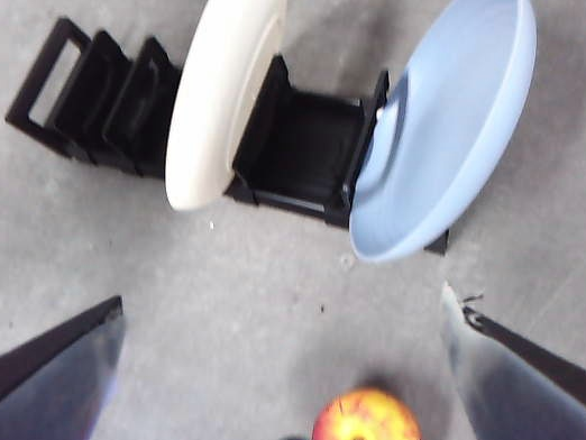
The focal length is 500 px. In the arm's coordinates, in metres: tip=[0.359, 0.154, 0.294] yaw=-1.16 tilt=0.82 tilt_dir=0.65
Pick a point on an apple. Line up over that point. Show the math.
Apple: at (366, 430)
Where the gripper would land: (367, 386)
Gap right in the picture ≈ -0.002 m
Gap up in the picture ≈ -0.027 m
Picture right, in the arm's axes = (cos(yaw), sin(yaw)) = (cos(-1.16), sin(-1.16)) = (0.399, -0.917)
Picture up, in the arm's axes = (-sin(yaw), cos(yaw)) = (0.917, 0.399)
Move = gap right · picture right + gap up · picture up = -0.002 · (0.399, -0.917) + (-0.027) · (0.917, 0.399) = (-0.026, -0.009) m
Target = tip + move = (0.359, 0.154) + (-0.026, -0.009) = (0.333, 0.145) m
Distance to move = √((-0.026)² + (-0.009)²) = 0.028 m
Already lined up (within 0.02 m)? 0.028 ≥ 0.02, so no
